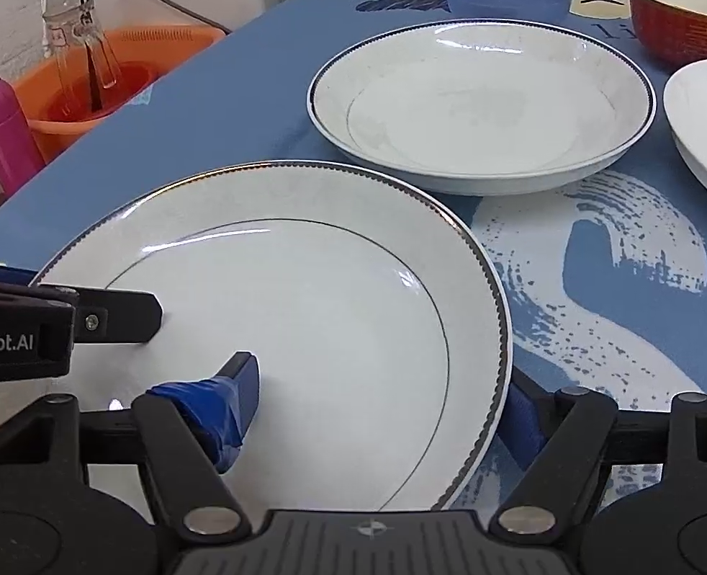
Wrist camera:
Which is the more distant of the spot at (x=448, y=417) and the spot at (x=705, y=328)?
the spot at (x=705, y=328)
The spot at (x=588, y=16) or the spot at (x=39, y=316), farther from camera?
the spot at (x=588, y=16)
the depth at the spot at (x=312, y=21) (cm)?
43.1 cm
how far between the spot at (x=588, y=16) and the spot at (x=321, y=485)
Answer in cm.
42.5 cm
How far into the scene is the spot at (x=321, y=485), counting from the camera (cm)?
13.4 cm
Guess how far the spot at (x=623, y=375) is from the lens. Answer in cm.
16.0 cm
